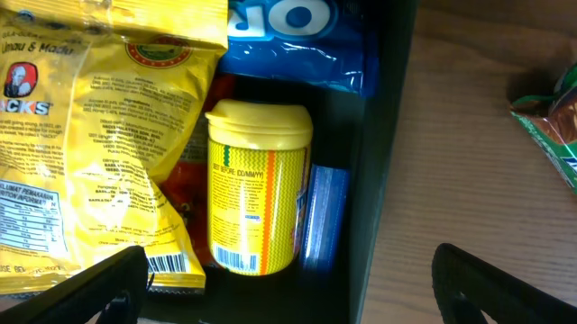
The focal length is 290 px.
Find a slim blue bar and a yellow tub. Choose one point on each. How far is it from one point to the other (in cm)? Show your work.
Slim blue bar: at (325, 216), depth: about 15.9 cm
Yellow tub: at (257, 184), depth: about 14.1 cm
Difference across the image: about 4.0 cm
Depth difference = 15.9 - 14.1 = 1.8 cm
Total distance = sqrt(difference across the image^2 + depth difference^2) = sqrt(4.0^2 + 1.8^2) = 4.4 cm
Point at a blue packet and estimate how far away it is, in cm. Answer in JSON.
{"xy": [297, 36], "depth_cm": 14.0}
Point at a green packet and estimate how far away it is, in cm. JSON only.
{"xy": [550, 117], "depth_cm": 15.5}
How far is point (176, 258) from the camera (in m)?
0.145
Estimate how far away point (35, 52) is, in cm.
12.8
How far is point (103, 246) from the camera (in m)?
0.137
